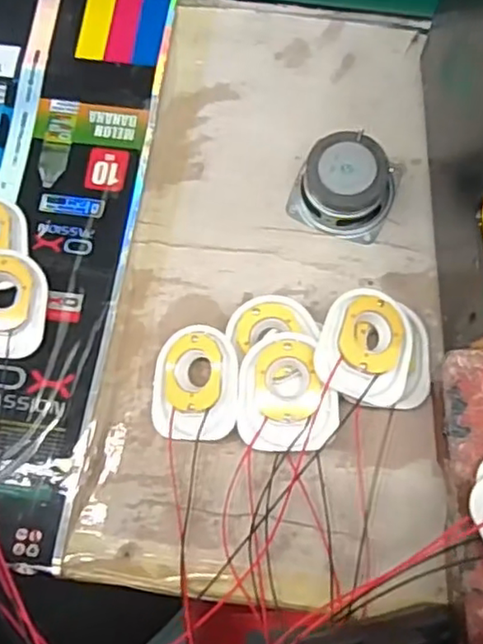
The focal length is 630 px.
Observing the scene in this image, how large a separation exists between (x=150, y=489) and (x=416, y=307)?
0.562 ft

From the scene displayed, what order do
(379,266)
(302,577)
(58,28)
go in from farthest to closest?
(58,28)
(379,266)
(302,577)

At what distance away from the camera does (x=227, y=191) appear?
0.370 metres

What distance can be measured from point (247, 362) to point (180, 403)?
1.60 inches

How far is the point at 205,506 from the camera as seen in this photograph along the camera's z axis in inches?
12.72

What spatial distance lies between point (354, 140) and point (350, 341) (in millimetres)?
113

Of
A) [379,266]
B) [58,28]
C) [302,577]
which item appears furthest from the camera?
[58,28]

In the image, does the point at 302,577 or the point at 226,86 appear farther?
the point at 226,86

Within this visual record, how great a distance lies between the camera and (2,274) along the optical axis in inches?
13.99

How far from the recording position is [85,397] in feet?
1.118

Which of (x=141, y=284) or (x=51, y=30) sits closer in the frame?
(x=141, y=284)

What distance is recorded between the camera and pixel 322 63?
1.243ft

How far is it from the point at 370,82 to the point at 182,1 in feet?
0.429

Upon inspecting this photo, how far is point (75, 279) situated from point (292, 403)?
0.475 feet

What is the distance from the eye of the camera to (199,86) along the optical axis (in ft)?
1.256

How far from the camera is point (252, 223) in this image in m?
0.364

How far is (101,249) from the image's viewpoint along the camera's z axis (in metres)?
0.366

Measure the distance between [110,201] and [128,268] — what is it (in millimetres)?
43

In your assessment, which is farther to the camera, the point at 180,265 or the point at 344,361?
the point at 180,265

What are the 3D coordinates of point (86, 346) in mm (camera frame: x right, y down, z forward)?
(-83, 13, 350)

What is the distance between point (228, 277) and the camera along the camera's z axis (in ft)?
1.164

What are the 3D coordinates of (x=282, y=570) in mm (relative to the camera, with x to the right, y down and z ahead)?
(20, 121, 310)

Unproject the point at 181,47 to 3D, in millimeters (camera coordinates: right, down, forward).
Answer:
(-36, -168, 387)
